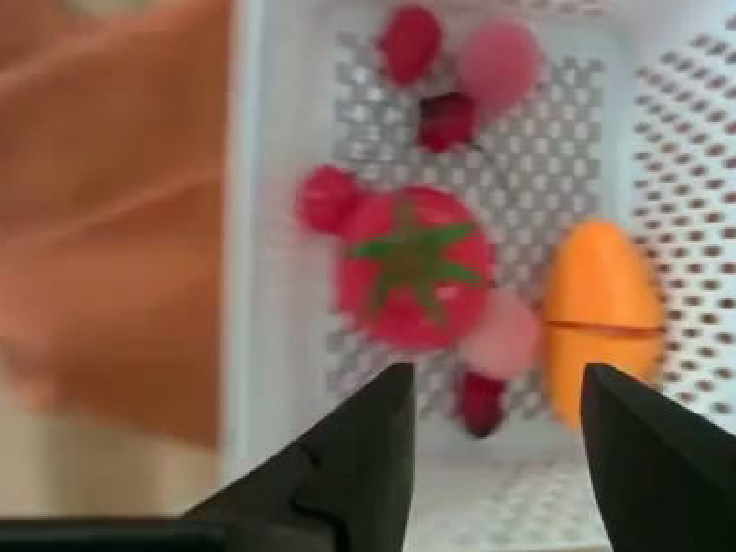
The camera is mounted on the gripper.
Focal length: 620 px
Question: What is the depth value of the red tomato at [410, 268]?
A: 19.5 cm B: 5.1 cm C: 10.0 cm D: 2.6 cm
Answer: A: 19.5 cm

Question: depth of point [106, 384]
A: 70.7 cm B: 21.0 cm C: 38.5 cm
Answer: B: 21.0 cm

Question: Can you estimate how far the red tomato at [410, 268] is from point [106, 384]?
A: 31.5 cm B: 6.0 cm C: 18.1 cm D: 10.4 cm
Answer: D: 10.4 cm

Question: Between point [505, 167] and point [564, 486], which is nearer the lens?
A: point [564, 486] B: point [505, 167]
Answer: A: point [564, 486]

